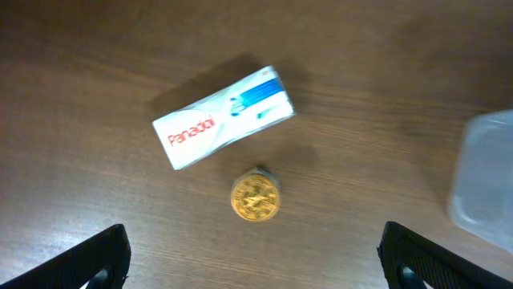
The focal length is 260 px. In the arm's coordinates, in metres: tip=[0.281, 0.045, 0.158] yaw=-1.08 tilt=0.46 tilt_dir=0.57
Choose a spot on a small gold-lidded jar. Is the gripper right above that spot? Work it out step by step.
Small gold-lidded jar: at (255, 189)
Where the gripper would land: (262, 187)
Error right in the picture ≈ -0.005 m
Error up in the picture ≈ -0.002 m
Picture right, in the arm's axes = (cos(yaw), sin(yaw)) = (cos(-1.08), sin(-1.08)) = (0.471, -0.882)
Picture up, in the arm's axes = (-sin(yaw), cos(yaw)) = (0.882, 0.471)
Move = error right * picture right + error up * picture up = -0.005 * (0.471, -0.882) + (-0.002) * (0.882, 0.471) = (-0.004, 0.003) m
New position = tip + move = (0.281, 0.045) + (-0.004, 0.003) = (0.277, 0.048) m
Length of the move = sqrt((-0.004)^2 + 0.003^2) = 0.005 m
Lined up (within 0.02 m)? 0.005 < 0.02, so yes
